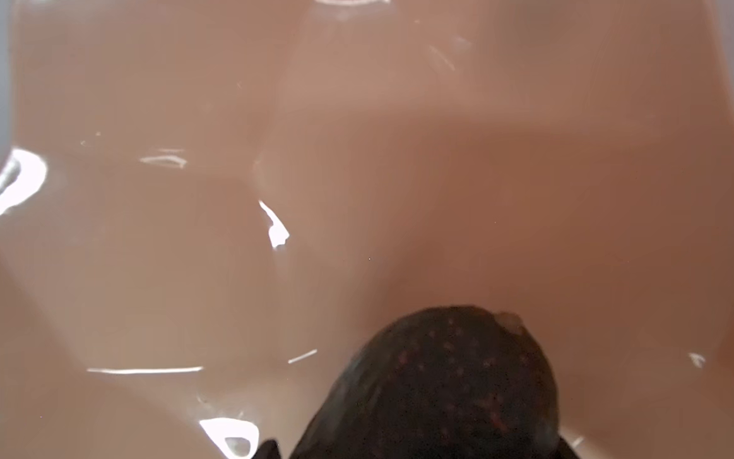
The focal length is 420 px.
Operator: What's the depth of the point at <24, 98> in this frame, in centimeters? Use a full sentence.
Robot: The depth of the point at <24, 98> is 9.0 centimeters.
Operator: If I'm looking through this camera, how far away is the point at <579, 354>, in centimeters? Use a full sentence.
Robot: From where the picture was taken, the point at <579, 354> is about 10.7 centimeters away.
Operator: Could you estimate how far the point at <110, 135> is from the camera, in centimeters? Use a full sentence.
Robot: The camera sees the point at <110, 135> at a depth of 9.6 centimeters.
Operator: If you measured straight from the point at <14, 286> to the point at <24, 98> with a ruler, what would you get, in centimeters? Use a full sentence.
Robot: The straight-line distance between the point at <14, 286> and the point at <24, 98> is 4.2 centimeters.
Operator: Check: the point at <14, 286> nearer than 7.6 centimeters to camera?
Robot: Nope.
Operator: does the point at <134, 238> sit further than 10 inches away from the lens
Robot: Nope.
